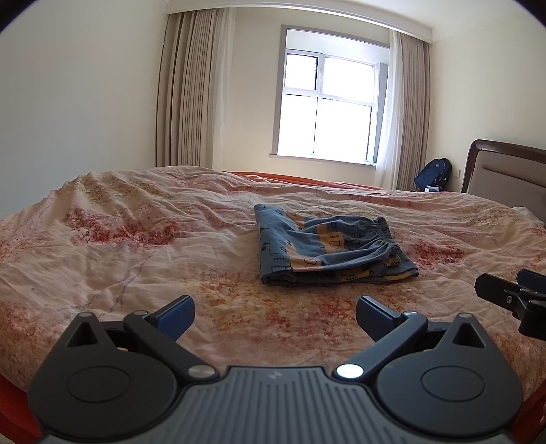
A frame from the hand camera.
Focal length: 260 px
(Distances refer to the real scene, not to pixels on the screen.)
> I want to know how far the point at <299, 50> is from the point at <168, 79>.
181.5 centimeters
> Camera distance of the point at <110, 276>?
26.8 centimeters
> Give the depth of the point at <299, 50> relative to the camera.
279.1 centimeters
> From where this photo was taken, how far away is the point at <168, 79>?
224.1 centimeters
